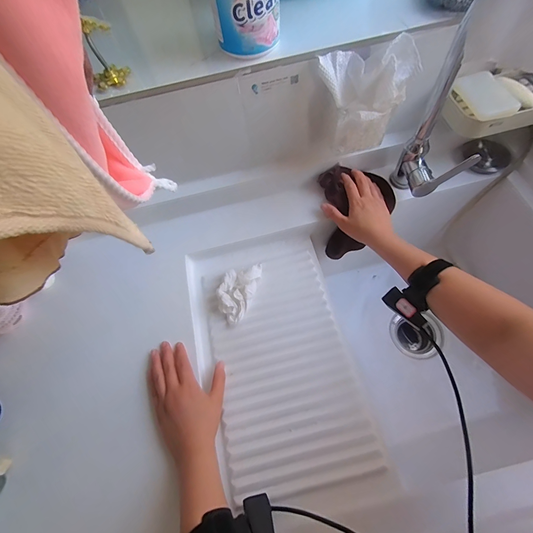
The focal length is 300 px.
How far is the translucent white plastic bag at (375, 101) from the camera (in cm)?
46.1
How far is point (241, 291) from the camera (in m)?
0.504
